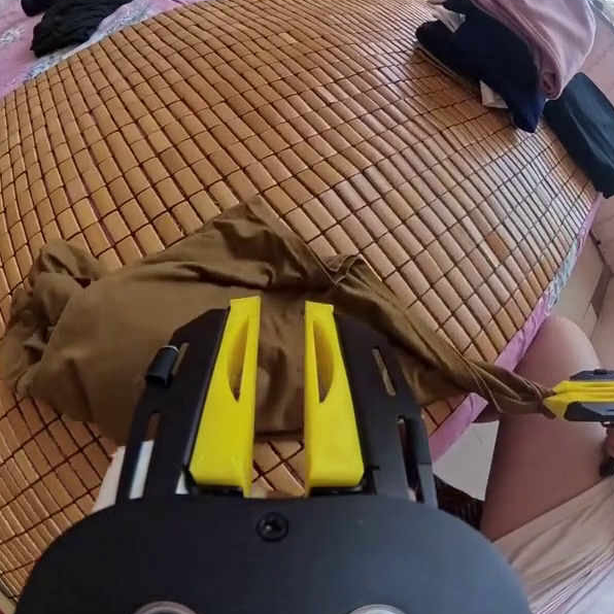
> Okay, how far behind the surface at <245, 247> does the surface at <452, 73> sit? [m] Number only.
0.185
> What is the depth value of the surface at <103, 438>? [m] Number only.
0.227
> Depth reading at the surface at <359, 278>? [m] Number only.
0.292
